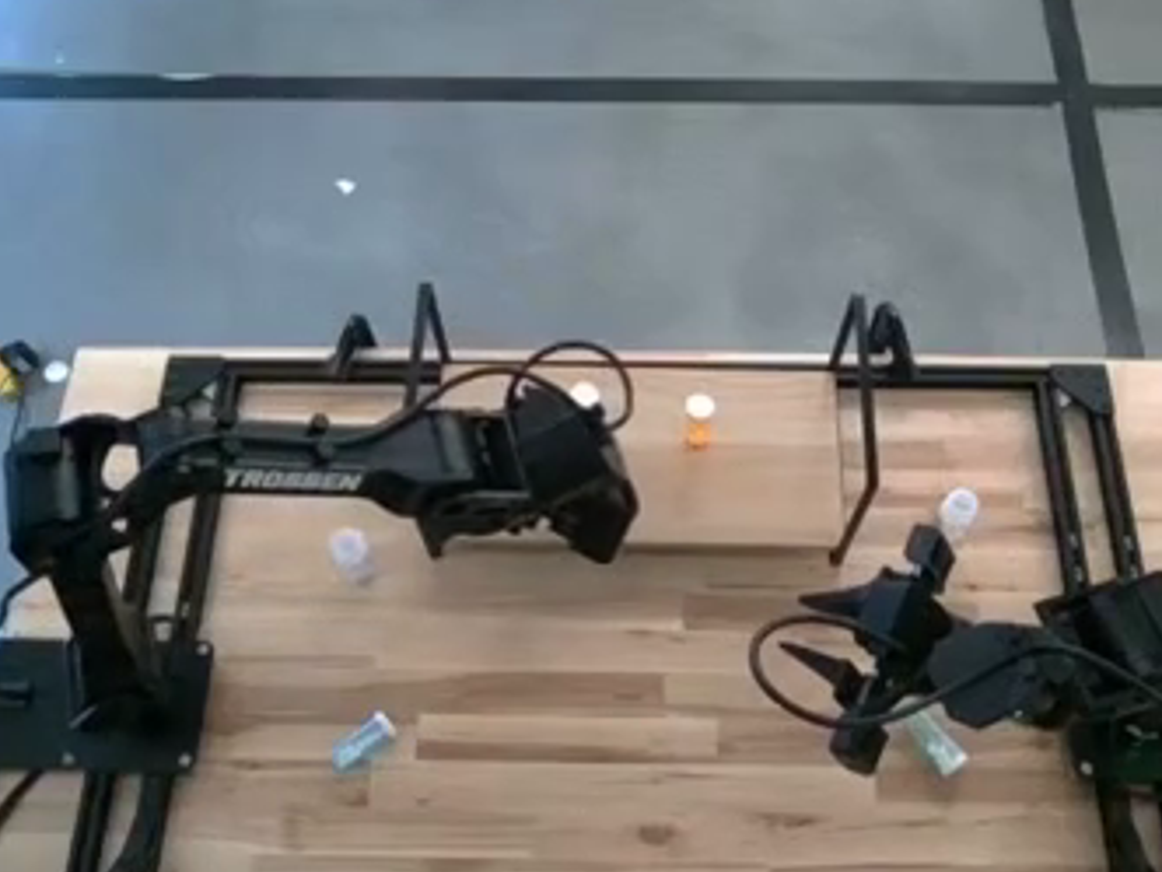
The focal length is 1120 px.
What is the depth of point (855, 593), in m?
0.826
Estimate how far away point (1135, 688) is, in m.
0.701
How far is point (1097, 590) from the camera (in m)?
0.720
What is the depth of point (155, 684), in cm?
92.3
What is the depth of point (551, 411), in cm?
92.0
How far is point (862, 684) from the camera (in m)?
0.797
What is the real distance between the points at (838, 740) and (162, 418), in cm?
49.0
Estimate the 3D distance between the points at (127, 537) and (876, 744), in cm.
51.3
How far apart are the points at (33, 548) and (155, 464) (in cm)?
9.5
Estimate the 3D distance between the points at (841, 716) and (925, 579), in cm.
12.2
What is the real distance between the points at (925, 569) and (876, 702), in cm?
10.1
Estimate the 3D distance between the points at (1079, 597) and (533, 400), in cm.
44.6
